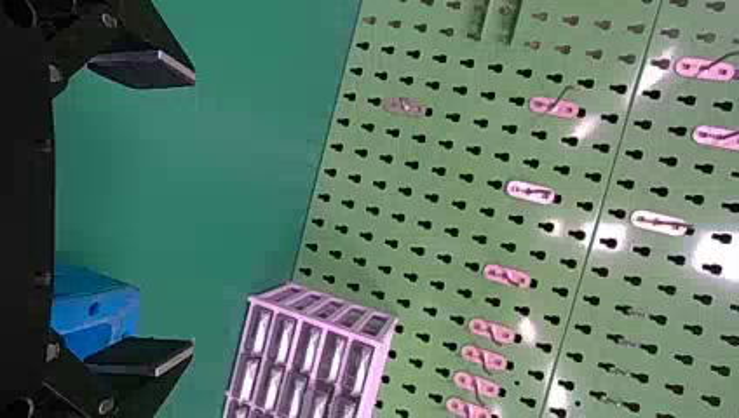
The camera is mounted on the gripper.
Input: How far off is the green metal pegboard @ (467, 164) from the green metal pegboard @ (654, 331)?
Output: 401 millimeters
